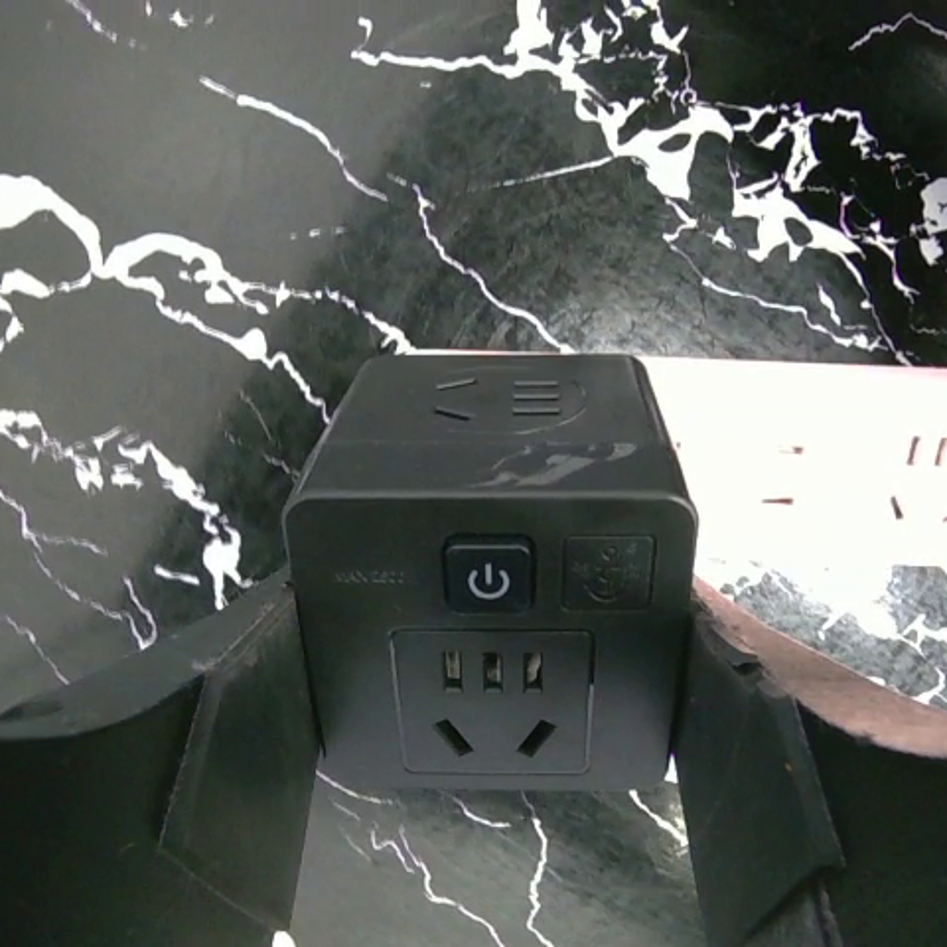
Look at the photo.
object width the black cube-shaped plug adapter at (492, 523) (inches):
2.4
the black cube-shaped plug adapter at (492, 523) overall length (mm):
84
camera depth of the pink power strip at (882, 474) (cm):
19.0
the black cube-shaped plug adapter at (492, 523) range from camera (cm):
11.2
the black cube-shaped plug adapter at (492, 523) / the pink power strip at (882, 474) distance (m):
0.123
